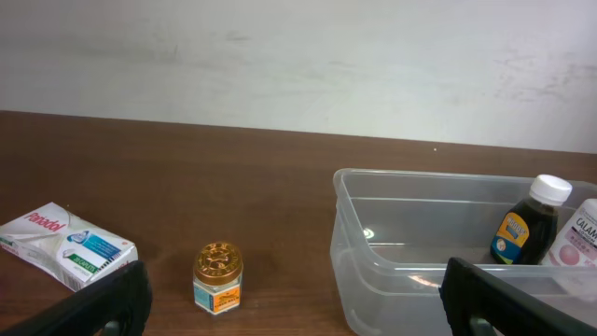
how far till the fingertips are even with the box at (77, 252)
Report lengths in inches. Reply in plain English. The axial distance from the jaws to the box at (77, 252) is 5.0 inches.
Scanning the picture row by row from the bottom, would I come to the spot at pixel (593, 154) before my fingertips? No.
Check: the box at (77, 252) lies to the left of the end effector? yes
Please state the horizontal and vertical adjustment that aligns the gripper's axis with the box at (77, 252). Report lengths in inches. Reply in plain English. Aligning the claw with the box at (77, 252) in the gripper's own frame takes 7.5 inches to the left and 4.1 inches down.
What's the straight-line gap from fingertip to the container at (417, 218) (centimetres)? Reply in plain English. From the end effector fingertips to the container at (417, 218) it is 28.8 centimetres.
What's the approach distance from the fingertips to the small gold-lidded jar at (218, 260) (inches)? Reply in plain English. In the gripper's forward direction, the gap from the tips to the small gold-lidded jar at (218, 260) measures 4.6 inches.
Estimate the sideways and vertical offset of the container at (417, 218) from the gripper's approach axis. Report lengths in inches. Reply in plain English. Aligning the claw with the container at (417, 218) in gripper coordinates takes 5.3 inches to the right and 5.2 inches down.
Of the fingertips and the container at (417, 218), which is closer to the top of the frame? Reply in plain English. The container at (417, 218) is nearer the top of the frame than the fingertips.
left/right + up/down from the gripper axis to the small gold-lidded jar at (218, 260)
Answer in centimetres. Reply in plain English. To center the small gold-lidded jar at (218, 260) on the tool axis, the gripper moves 6.6 centimetres to the left and 10.4 centimetres down.
